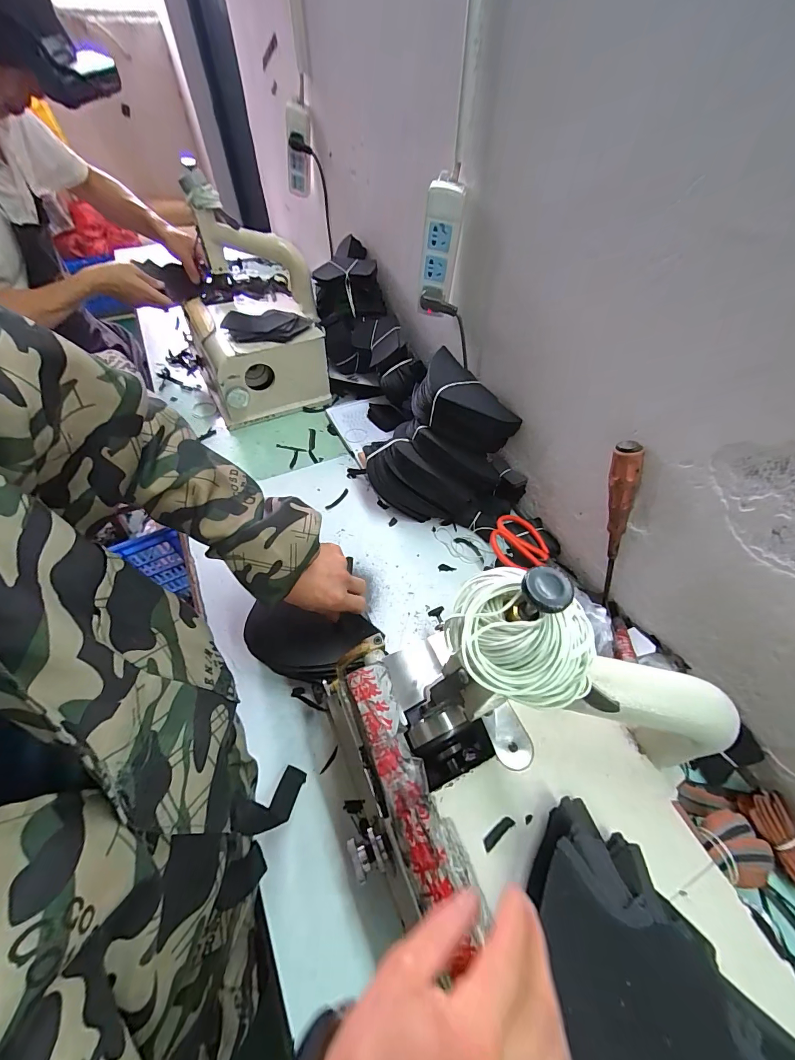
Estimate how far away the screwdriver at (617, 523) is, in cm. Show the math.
Opposite edges: (630, 440), (606, 606)
Actual size across the view ~ 21.6 cm
Apparent size = sqrt((630 - 606)**2 + (606 - 440)**2) = 168 px
Focal length ~ 380 px
Depth = focal length * actual size / apparent size = 380 * 21.6 / 168 = 48.9 cm
